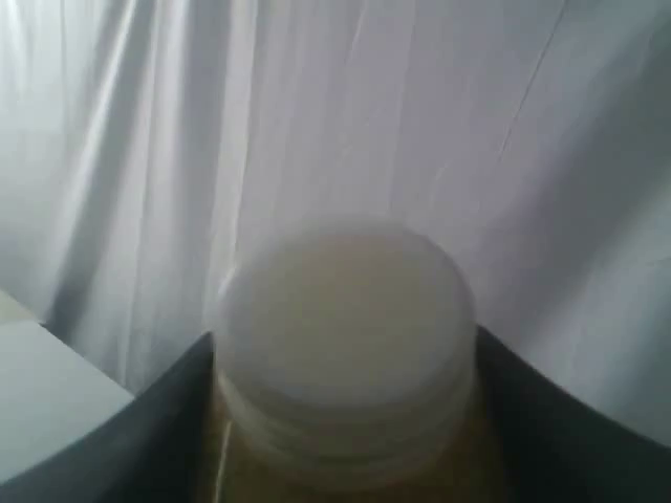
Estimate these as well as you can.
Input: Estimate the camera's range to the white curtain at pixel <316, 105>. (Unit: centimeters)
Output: approx. 73.8 cm
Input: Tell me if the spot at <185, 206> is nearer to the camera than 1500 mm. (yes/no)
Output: yes
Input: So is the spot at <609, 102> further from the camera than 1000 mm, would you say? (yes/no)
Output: no
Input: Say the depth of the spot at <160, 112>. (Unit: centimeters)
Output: approx. 92.8 cm
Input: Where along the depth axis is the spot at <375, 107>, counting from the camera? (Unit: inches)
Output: approx. 27.0 in
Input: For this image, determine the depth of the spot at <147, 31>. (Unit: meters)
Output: approx. 0.938 m
